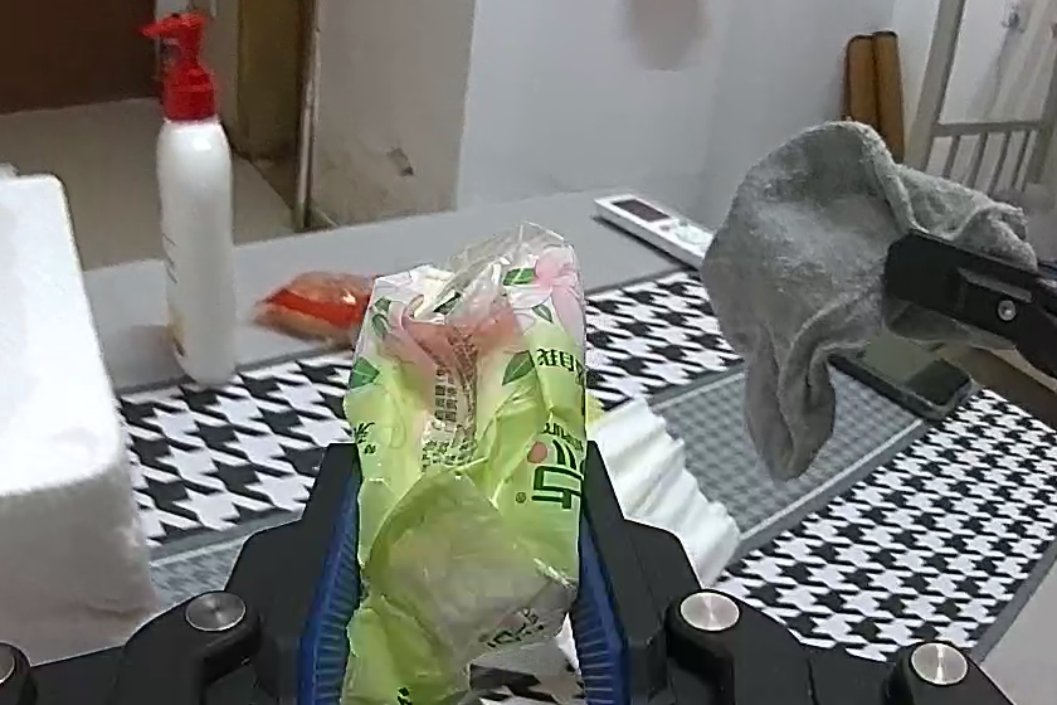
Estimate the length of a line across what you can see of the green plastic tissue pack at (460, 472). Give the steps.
Real size ≈ 3.1 cm
Opposite edges: (361, 472), (581, 473)
Size in pixels = √((581 - 361)² + (473 - 472)²) = 220 px
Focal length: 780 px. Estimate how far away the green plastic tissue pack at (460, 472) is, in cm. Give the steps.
Distance from the camera = focal length · real size / size in pixels = 780 · 3.1 / 220 = 11.0 cm
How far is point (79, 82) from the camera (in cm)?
345.0
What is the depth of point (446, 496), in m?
0.097
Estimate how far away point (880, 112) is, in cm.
218.3
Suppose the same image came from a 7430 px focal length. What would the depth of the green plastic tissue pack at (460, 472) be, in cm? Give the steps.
Distance from the camera = focal length · real size / size in pixels = 7430 · 3.1 / 220 = 104.7 cm
